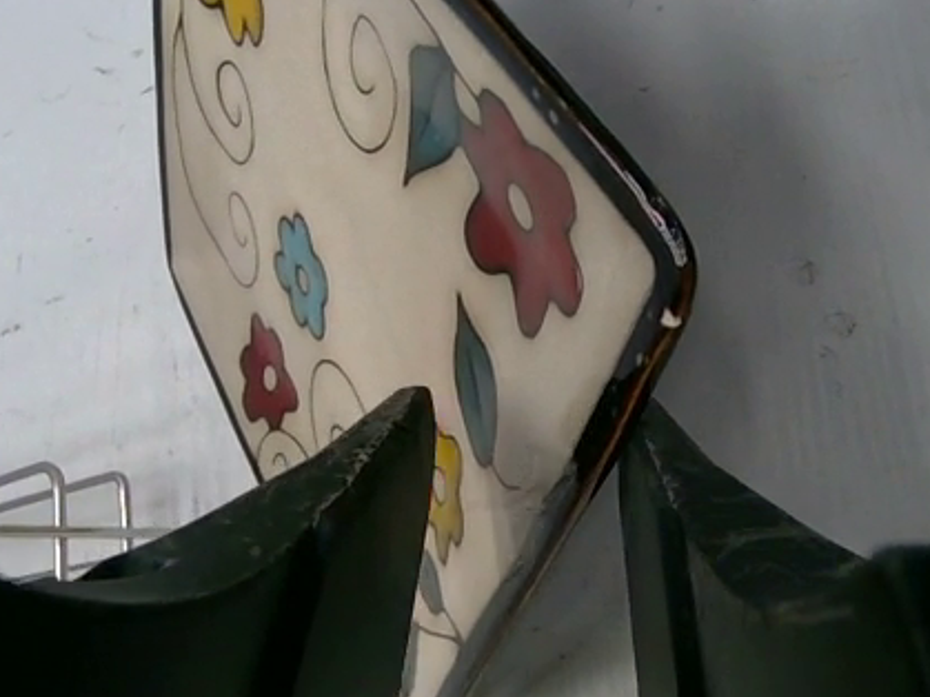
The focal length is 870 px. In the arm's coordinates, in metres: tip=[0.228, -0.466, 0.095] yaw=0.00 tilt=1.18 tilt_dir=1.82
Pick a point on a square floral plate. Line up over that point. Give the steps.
Square floral plate: pixel (400, 207)
Going straight down, the gripper lands at: (522, 412)
Gap right in the image ≈ -0.030 m
Gap up in the image ≈ 0.042 m
Image right, in the arm's axes = (cos(yaw), sin(yaw)) = (cos(0.00), sin(0.00)) = (1.000, 0.000)
Image up, in the arm's axes = (-sin(yaw), cos(yaw)) = (0.000, 1.000)
Move = gap right × image right + gap up × image up = -0.030 × (1.000, 0.000) + 0.042 × (0.000, 1.000) = (-0.030, 0.042) m
Goal = tip + move = (0.228, -0.466) + (-0.030, 0.042) = (0.198, -0.424) m
Length of the move = √((-0.030)² + 0.042²) = 0.052 m
Lined up to begin with (within 0.02 m)? 0.052 ≥ 0.02, so no
